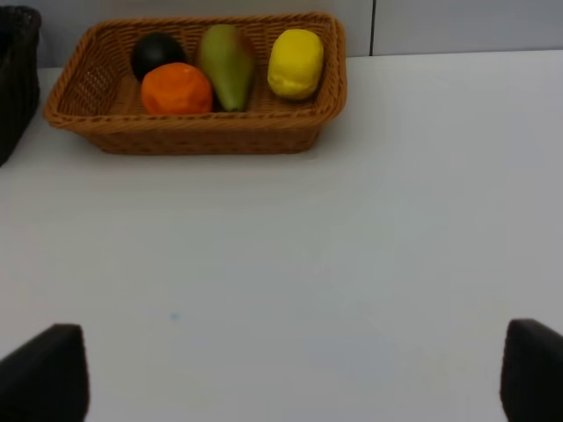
| the dark basket at 17,71 to the spot at pixel 191,146 straight line | 8 inches |
| nearest to cam (the dark basket at 17,71|the spot at pixel 261,250) | the spot at pixel 261,250 |
| spatial distance the orange-tan basket at 203,133 to the spot at pixel 376,149 | 7 inches |
| the spot at pixel 338,291 camera range | 17 inches |
| the orange-tan basket at 203,133 distance to camera | 20 inches |
| the spot at pixel 490,131 camera range | 22 inches |
| camera-to-spot at pixel 376,149 distance | 22 inches |
